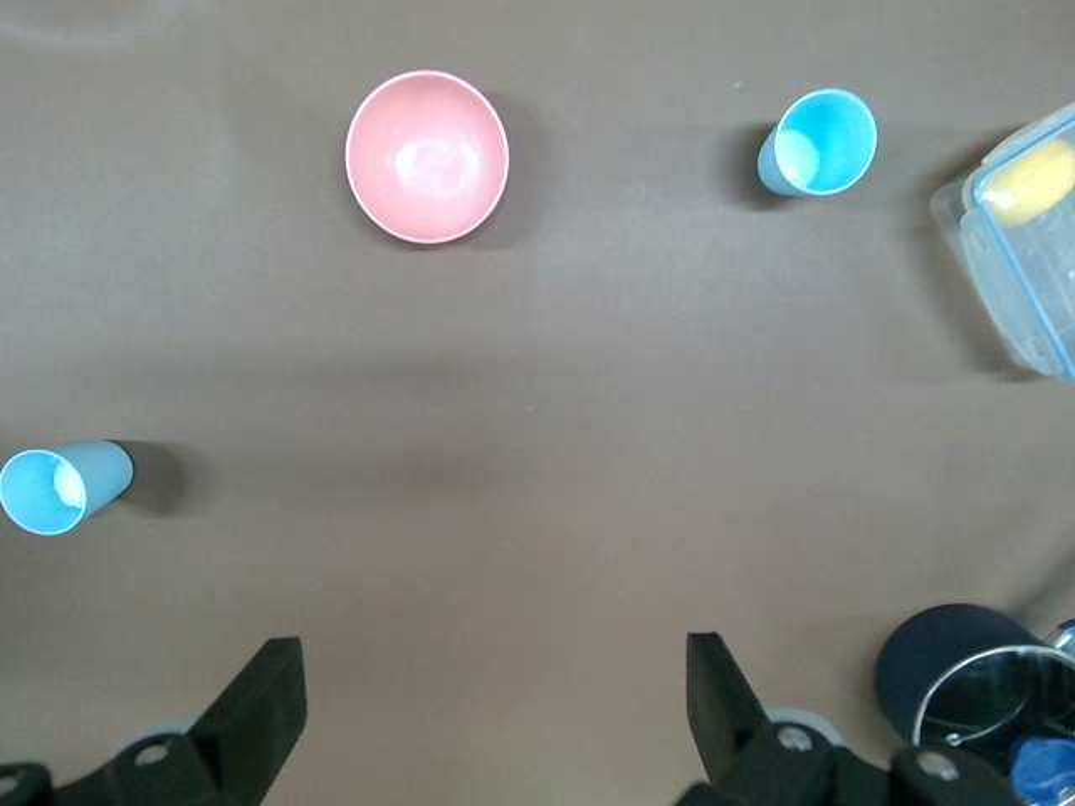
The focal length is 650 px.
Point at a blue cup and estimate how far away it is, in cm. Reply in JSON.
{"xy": [54, 486], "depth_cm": 59.5}
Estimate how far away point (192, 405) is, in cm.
62.9
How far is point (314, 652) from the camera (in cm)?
67.5
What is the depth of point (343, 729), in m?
0.691
